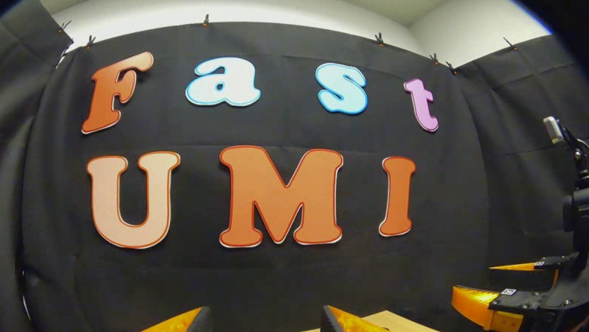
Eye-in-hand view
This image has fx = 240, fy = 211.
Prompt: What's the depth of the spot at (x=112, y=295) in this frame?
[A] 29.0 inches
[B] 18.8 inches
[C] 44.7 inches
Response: B

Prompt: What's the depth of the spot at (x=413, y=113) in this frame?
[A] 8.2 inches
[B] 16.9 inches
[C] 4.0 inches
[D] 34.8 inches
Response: D

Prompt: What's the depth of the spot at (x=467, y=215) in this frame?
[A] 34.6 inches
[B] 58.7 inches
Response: A

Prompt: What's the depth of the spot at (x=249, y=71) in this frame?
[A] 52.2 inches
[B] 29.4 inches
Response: B

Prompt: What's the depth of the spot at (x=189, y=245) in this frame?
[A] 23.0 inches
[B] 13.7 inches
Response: A

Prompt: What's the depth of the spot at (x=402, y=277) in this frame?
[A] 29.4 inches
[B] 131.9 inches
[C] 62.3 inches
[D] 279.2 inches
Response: A

